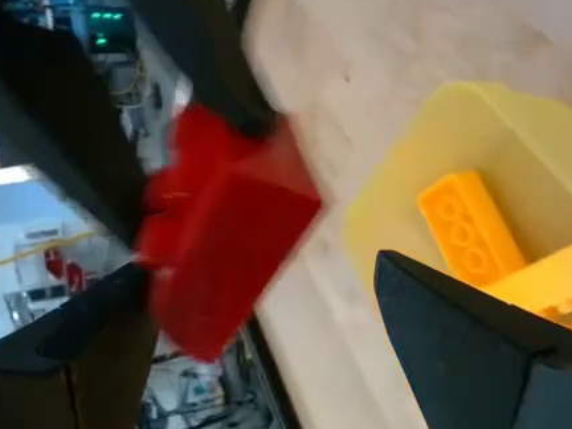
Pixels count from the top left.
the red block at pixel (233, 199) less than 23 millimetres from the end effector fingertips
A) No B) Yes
A
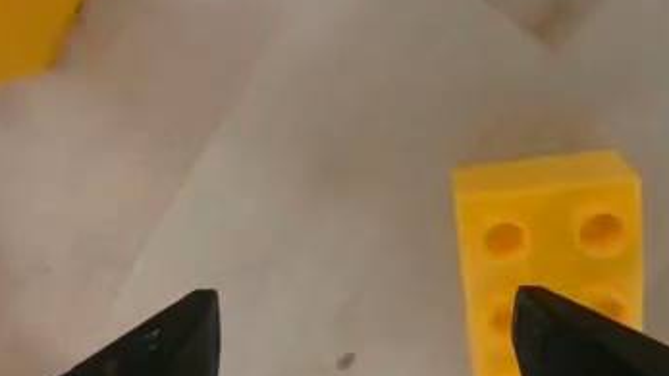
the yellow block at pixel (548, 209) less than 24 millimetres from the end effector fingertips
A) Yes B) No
B
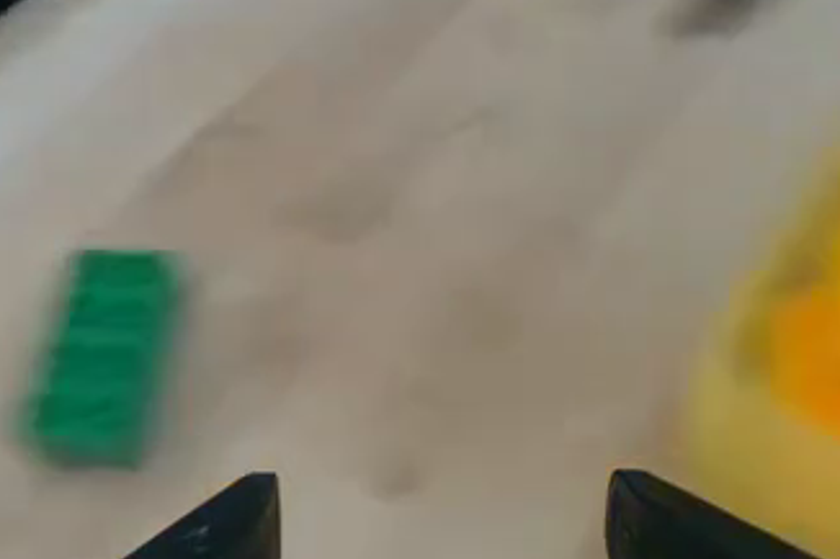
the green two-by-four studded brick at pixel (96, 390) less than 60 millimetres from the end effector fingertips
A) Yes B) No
B
